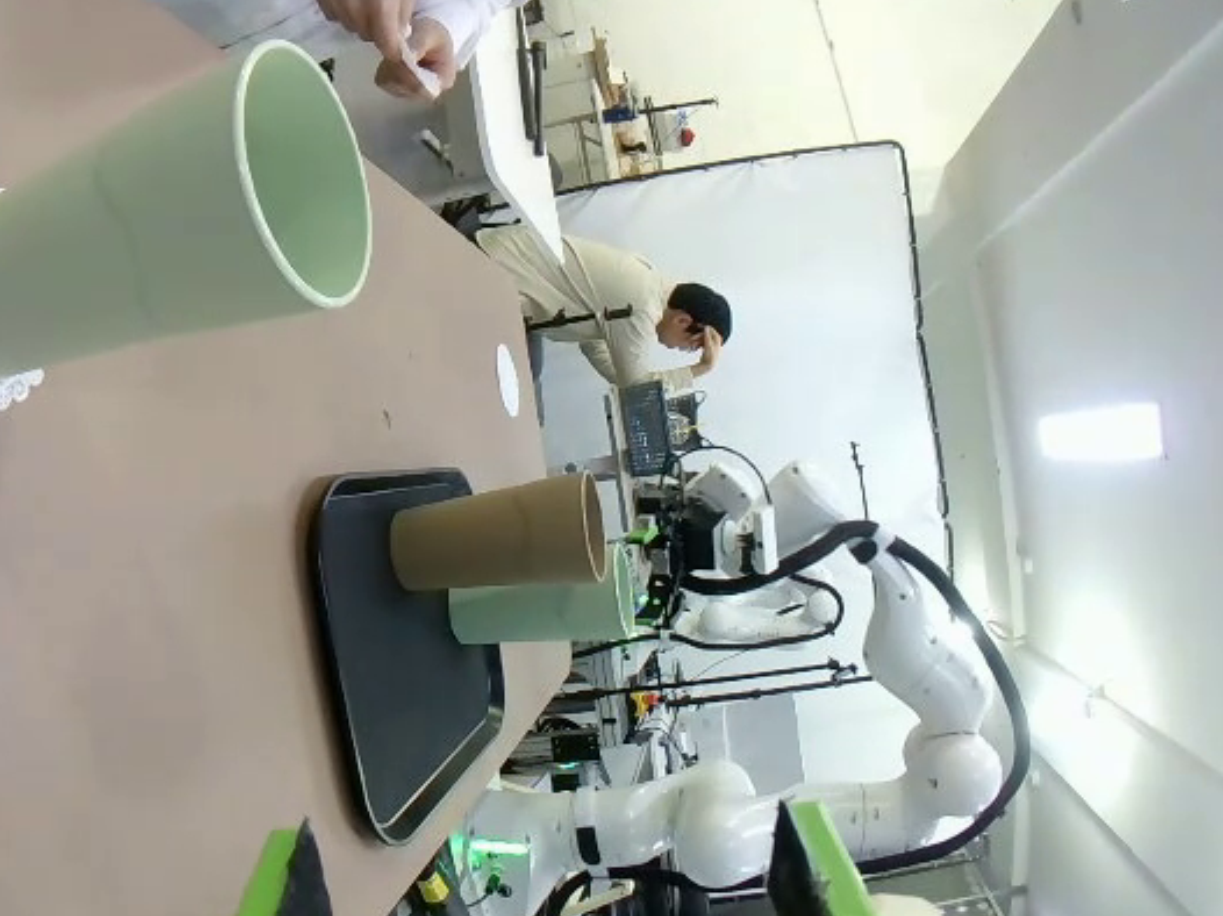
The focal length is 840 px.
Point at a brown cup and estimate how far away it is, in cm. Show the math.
Position in the image: (535, 531)
Edge pixels: (495, 492), (500, 585)
Span in the image = sqrt((500 - 495)**2 + (585 - 492)**2) = 93 px
Physical span ~ 6.9 cm
Distance from the camera = focal length * physical span / span in the image = 840 * 6.9 / 93 = 62.3 cm
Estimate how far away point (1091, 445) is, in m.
2.871
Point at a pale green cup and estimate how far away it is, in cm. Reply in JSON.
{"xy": [215, 212], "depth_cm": 19.8}
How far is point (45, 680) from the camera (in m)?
0.287
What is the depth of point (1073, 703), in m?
3.160
